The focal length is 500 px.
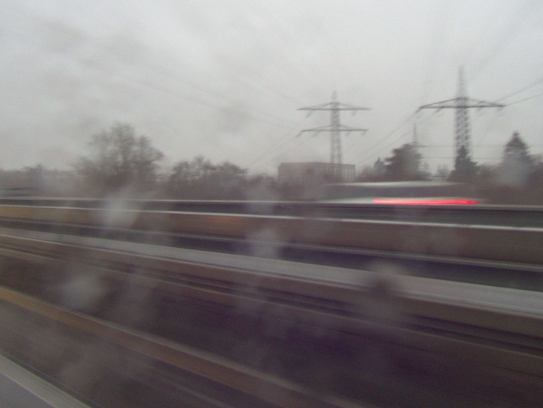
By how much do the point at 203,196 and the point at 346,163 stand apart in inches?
1123

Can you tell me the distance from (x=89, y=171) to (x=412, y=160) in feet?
249

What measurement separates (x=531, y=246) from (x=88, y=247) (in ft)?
36.0

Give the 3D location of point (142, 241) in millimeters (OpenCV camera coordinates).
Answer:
(-1945, 545, 7714)

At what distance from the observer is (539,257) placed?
2621 mm

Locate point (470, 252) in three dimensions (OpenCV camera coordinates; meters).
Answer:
(1.18, 0.28, 2.90)

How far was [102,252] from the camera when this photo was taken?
10771mm

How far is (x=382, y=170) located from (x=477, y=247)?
2.15 metres

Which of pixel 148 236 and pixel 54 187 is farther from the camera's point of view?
pixel 54 187

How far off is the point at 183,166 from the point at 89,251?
5286 cm

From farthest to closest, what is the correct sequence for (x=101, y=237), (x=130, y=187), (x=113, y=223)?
(x=130, y=187)
(x=101, y=237)
(x=113, y=223)

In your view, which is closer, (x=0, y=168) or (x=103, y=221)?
(x=103, y=221)

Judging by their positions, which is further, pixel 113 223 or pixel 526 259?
pixel 113 223

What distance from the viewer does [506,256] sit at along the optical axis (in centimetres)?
273

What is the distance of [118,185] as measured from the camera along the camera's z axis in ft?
131

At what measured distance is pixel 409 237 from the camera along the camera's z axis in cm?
315

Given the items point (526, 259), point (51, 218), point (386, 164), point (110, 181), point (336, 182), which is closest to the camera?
point (526, 259)

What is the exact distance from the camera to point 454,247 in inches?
116

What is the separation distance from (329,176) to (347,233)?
180cm

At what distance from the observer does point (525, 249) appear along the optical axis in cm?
268

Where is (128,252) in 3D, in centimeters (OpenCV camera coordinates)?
(-300, 98, 1074)

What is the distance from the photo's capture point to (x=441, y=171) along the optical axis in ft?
13.5

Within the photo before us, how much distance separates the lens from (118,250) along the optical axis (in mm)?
11091
